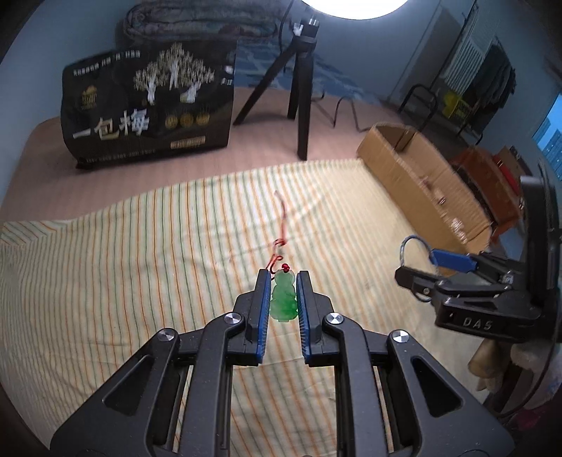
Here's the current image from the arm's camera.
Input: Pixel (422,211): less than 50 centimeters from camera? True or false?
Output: True.
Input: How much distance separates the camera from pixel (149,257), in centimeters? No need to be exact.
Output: Depth: 18 centimeters.
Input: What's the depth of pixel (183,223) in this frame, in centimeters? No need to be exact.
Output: It's roughly 20 centimeters from the lens.
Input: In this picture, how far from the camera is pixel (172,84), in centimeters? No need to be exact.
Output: 19 centimeters from the camera.
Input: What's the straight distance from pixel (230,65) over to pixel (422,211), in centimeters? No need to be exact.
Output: Best guess: 31 centimeters.
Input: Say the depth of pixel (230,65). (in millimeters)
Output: Looks like 209 millimeters.
